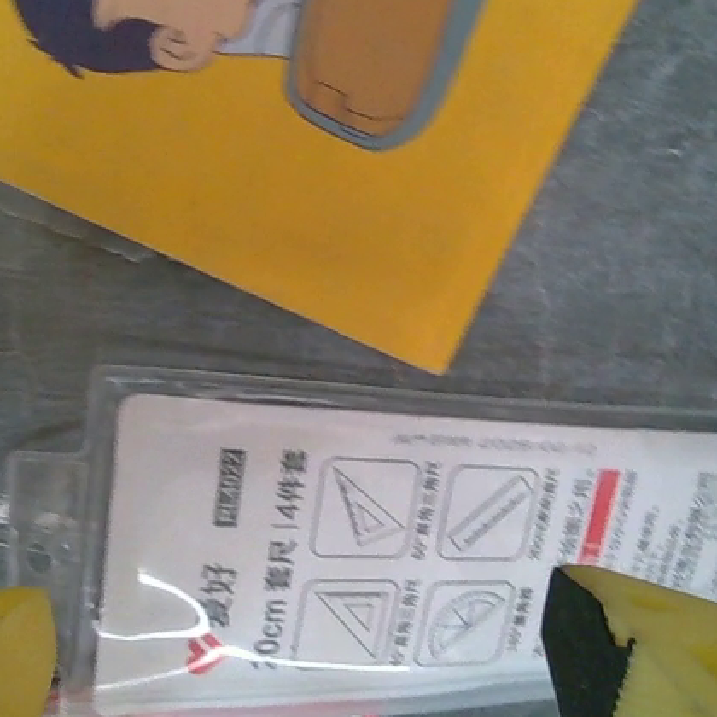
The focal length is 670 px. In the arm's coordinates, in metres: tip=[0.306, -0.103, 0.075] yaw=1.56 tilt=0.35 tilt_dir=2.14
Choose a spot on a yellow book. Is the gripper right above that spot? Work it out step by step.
Yellow book: pixel (328, 123)
Where the gripper would land: (224, 452)
Gap right in the image ~ 0.021 m
Gap up in the image ~ 0.067 m
Image right, in the arm's axes = (cos(yaw), sin(yaw)) = (cos(1.56), sin(1.56)) = (0.011, 1.000)
Image up, in the arm's axes = (-sin(yaw), cos(yaw)) = (-1.000, 0.011)
Move = gap right * image right + gap up * image up = 0.021 * (0.011, 1.000) + 0.067 * (-1.000, 0.011) = (-0.067, 0.022) m
Target = tip + move = (0.306, -0.103) + (-0.067, 0.022) = (0.239, -0.081) m
Length of the move = sqrt((-0.067)**2 + 0.022**2) = 0.071 m
Lined up (within 0.02 m)? 0.071 >= 0.02, so no
